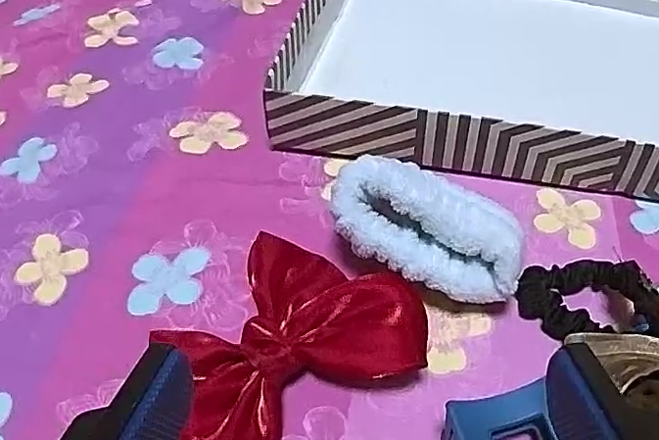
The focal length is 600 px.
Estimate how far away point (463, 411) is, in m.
0.19
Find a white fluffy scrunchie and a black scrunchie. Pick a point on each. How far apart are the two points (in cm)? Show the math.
White fluffy scrunchie: pixel (442, 236), depth ≈ 23.3 cm
Black scrunchie: pixel (544, 285), depth ≈ 24.5 cm
Difference across the image ≈ 5.1 cm
Depth difference = 24.5 - 23.3 = 1.2 cm
Total distance = sqrt(difference across the image^2 + depth difference^2) = sqrt(5.1^2 + 1.2^2) = 5.2 cm
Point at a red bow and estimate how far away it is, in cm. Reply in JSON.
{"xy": [316, 320], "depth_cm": 21.9}
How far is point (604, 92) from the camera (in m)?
0.36
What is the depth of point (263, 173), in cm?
30.5
